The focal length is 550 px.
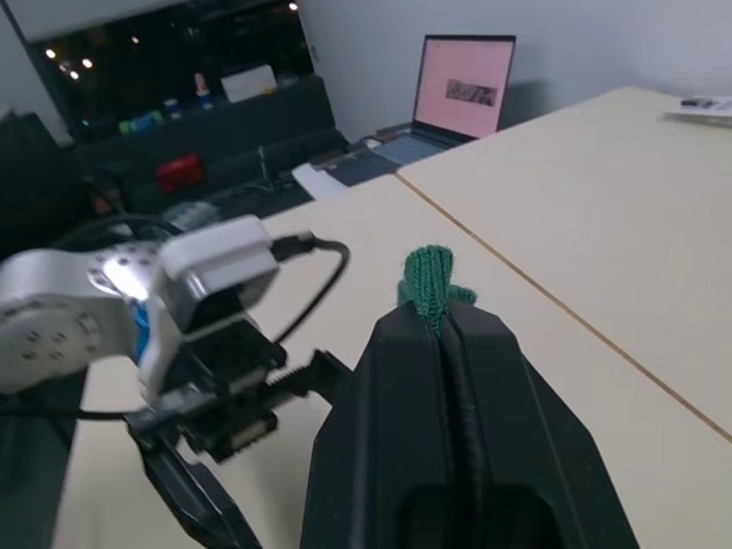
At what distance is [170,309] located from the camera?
230 mm

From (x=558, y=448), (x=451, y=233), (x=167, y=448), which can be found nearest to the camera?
(x=558, y=448)

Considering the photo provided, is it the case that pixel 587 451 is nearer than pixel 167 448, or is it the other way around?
pixel 587 451

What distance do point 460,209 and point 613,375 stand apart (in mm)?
289

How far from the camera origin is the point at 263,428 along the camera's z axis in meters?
0.260

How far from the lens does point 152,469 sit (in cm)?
20.6

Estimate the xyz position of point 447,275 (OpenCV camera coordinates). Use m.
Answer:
(0.015, 0.000, 0.098)

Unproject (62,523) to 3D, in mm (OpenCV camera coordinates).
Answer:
(-183, 150, 340)

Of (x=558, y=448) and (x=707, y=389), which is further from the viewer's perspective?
(x=707, y=389)

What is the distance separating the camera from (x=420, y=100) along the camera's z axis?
1332mm

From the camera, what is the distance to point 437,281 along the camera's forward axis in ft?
0.315

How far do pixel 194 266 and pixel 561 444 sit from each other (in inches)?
6.91

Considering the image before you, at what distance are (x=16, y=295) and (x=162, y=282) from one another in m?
0.096

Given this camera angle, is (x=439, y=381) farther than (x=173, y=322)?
No

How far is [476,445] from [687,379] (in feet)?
1.049

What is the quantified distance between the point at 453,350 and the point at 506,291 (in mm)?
381

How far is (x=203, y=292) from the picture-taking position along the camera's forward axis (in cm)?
21.1

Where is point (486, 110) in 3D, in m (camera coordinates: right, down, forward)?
(0.243, -0.330, 1.087)

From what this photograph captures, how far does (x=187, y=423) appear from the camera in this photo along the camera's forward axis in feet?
0.772

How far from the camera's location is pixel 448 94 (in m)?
1.203

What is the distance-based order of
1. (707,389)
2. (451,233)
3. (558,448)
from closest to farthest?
1. (558,448)
2. (707,389)
3. (451,233)

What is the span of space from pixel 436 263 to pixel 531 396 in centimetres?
3.8

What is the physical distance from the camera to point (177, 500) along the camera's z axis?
194 millimetres
